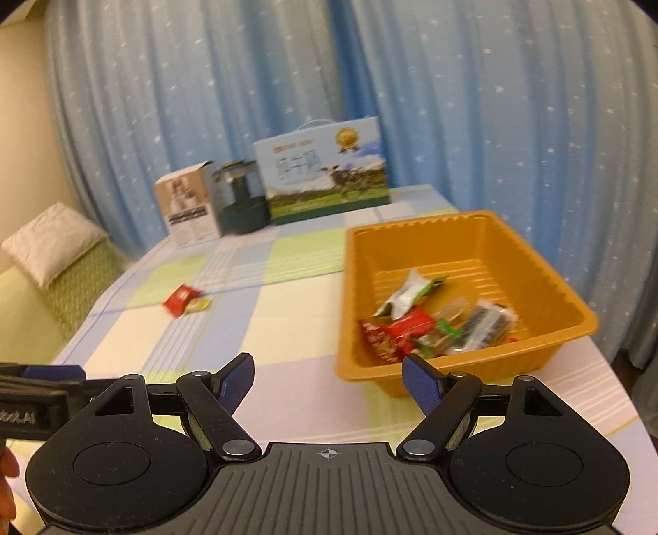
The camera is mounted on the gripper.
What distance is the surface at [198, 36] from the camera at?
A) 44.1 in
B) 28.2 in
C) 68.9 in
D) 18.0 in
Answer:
B
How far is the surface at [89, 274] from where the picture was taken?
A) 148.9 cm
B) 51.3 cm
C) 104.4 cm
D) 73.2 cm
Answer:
C
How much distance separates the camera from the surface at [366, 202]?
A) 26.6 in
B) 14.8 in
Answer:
A
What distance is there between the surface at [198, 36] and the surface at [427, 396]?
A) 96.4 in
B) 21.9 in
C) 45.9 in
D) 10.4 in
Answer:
C
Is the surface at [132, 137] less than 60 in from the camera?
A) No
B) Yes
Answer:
B
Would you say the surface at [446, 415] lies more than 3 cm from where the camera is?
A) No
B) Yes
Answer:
B
